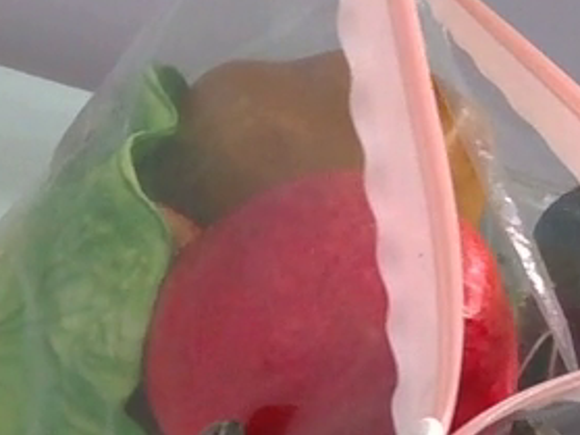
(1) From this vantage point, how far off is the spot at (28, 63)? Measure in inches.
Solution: 30.0 in.
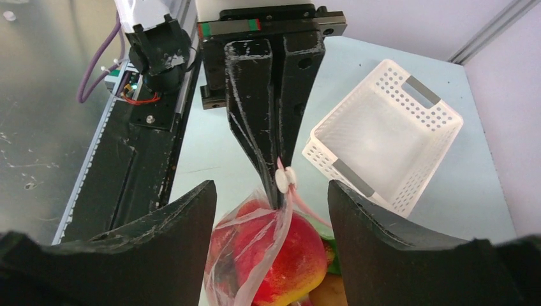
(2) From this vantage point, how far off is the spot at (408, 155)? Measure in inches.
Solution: 23.5 in.
